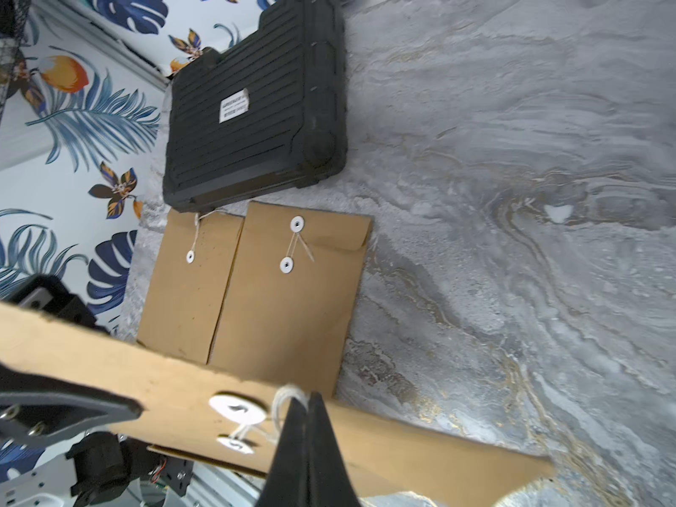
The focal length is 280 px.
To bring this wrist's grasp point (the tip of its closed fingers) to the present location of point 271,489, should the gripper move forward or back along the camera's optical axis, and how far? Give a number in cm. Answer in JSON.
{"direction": "back", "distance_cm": 3.7}

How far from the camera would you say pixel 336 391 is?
0.38 meters

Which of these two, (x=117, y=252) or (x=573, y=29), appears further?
(x=117, y=252)

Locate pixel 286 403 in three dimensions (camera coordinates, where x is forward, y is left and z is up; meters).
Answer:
(0.112, 0.021, -0.055)

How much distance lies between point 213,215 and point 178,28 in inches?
16.63

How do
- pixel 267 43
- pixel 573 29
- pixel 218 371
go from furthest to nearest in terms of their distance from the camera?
pixel 267 43
pixel 573 29
pixel 218 371

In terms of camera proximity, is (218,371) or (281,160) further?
(281,160)

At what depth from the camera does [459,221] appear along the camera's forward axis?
13.77 inches

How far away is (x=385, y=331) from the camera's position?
36.7cm

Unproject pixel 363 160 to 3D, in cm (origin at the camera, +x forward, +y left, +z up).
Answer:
(41.8, -3.4, 12.7)

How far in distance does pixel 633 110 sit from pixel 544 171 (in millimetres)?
82

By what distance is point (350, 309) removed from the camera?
1.281 ft

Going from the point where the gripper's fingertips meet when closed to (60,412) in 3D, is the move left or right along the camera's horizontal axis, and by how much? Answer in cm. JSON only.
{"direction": "left", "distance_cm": 15.4}

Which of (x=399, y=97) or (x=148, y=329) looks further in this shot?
(x=148, y=329)

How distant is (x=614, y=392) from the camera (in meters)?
0.28

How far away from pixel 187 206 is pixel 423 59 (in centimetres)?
45.4

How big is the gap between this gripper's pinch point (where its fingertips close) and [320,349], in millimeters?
315

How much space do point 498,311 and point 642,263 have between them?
4.65 inches

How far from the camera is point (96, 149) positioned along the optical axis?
0.62 m

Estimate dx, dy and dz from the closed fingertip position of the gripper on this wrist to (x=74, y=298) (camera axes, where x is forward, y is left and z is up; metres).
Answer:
(0.064, 0.154, 0.023)

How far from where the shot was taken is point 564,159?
0.32 metres

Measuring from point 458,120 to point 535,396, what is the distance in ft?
0.97

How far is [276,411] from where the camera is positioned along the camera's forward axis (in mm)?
119

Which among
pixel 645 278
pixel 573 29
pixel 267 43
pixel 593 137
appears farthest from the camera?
pixel 267 43

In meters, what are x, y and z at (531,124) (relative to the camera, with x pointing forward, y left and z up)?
(0.334, -0.211, 0.133)

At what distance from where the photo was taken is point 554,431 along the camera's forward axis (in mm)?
288

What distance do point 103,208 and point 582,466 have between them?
3.012ft
